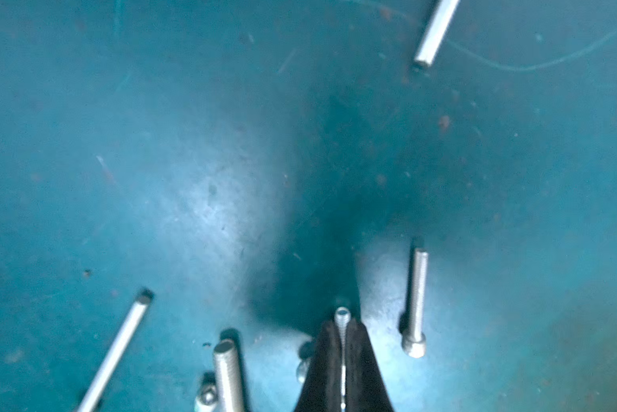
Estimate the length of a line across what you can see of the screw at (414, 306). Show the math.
Real span ≈ 3.8 cm
Edges: (413, 357), (416, 248)
Span in pixels = √((416 - 413)² + (357 - 248)²) = 109 px
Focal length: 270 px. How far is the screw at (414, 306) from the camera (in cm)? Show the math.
Depth = focal length · real span / span in pixels = 270 · 3.8 / 109 = 9.4 cm
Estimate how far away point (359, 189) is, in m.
0.084
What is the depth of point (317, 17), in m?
0.073
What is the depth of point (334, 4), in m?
0.072
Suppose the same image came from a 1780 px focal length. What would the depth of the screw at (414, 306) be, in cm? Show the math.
Depth = focal length · real span / span in pixels = 1780 · 3.8 / 109 = 62.1 cm
